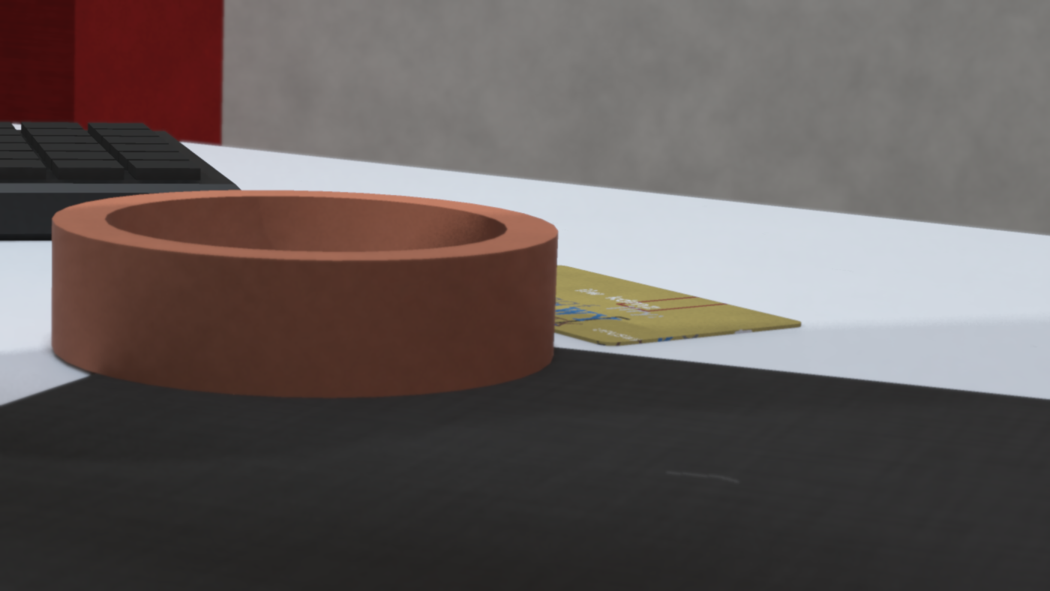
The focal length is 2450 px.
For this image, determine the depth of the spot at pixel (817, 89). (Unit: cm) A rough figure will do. 257 cm
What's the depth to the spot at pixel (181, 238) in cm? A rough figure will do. 49 cm
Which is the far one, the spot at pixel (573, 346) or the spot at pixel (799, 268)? the spot at pixel (799, 268)
